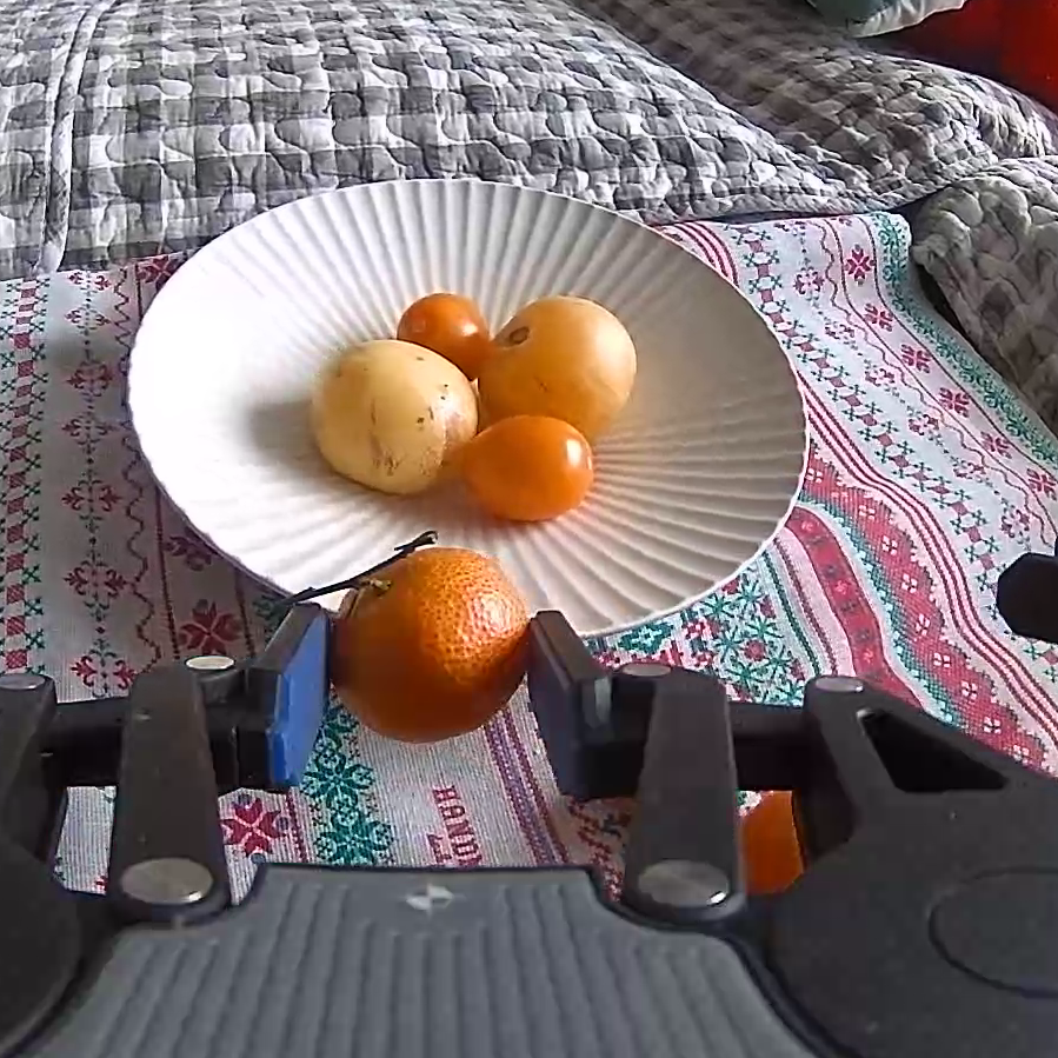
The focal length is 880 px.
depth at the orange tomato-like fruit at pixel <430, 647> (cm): 14
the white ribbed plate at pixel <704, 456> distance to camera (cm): 26
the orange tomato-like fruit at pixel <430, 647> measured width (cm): 4
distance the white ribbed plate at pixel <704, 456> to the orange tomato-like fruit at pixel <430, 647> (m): 0.15
